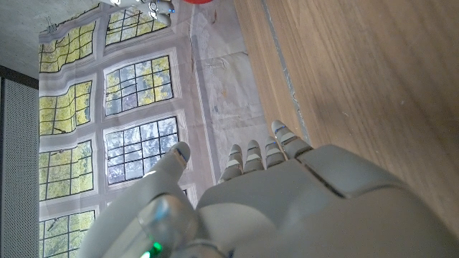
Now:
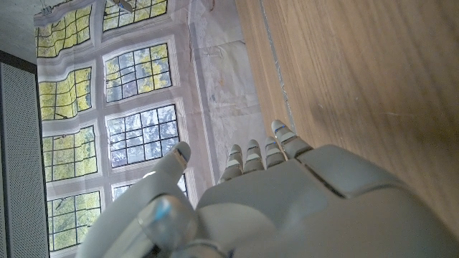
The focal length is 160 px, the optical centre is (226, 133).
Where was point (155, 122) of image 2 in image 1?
[156, 136]
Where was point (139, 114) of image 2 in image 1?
[138, 127]
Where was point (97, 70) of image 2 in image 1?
[97, 83]
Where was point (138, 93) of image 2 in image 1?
[138, 105]
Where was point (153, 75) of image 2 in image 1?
[154, 87]
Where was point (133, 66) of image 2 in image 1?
[134, 78]
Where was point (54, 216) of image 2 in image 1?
[45, 238]
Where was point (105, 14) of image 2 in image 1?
[108, 29]
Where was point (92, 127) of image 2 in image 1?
[89, 141]
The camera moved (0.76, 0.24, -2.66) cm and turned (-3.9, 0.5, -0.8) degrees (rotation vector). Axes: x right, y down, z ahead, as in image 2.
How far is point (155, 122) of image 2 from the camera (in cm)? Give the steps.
In image 1: (156, 136)
Lens distortion: small
With the camera's turn undone = (156, 136) rotated by (3.9, -0.5, 0.8) degrees = (154, 124)
Disparity in y = 124 - 122 = 2 px, too small to triangulate
Depth ≈ 55.2 cm
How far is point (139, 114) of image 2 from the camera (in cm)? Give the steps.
In image 1: (138, 127)
Lens distortion: small
With the camera's turn undone = (138, 127) rotated by (3.9, -0.5, 0.8) degrees = (136, 115)
Disparity in x = 136 - 139 = -3 px, too small to triangulate
Depth ≈ 56.4 cm
